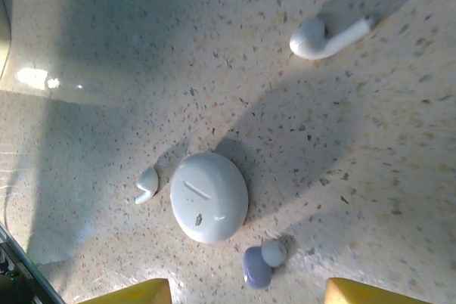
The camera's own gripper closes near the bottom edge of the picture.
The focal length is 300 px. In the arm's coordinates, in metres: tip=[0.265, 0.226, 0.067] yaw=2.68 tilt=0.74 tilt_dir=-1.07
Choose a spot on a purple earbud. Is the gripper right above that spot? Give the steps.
Purple earbud: at (255, 271)
Spot straight below the gripper: (319, 251)
Error right in the image: about -0.027 m
Error up in the image: about -0.011 m
Image right, in the arm's axes = (cos(yaw), sin(yaw)) = (cos(2.68), sin(2.68)) = (-0.895, 0.445)
Image up, in the arm's axes = (-sin(yaw), cos(yaw)) = (-0.445, -0.895)
Move = error right * image right + error up * image up = -0.027 * (-0.895, 0.445) + (-0.011) * (-0.445, -0.895) = (0.029, -0.002) m
Goal = tip + move = (0.265, 0.226) + (0.029, -0.002) = (0.294, 0.224) m
Length of the move = sqrt(0.029^2 + (-0.002)^2) = 0.029 m
Lined up (within 0.02 m)? 0.029 >= 0.02, so no
